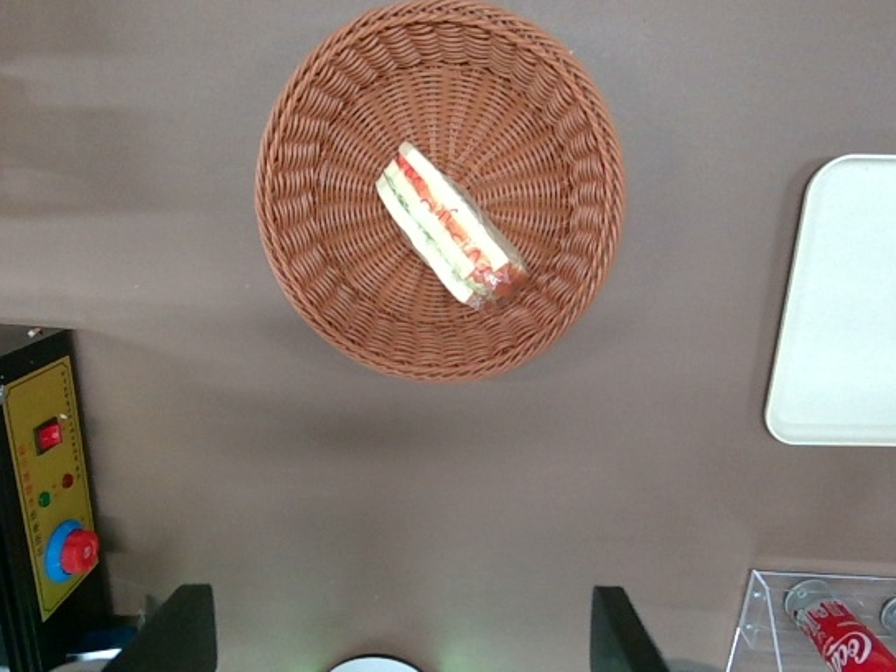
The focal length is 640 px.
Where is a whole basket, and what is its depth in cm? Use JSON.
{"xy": [460, 78], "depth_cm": 51.3}
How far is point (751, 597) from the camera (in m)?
0.685
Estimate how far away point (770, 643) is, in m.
0.705
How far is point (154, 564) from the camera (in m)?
0.694
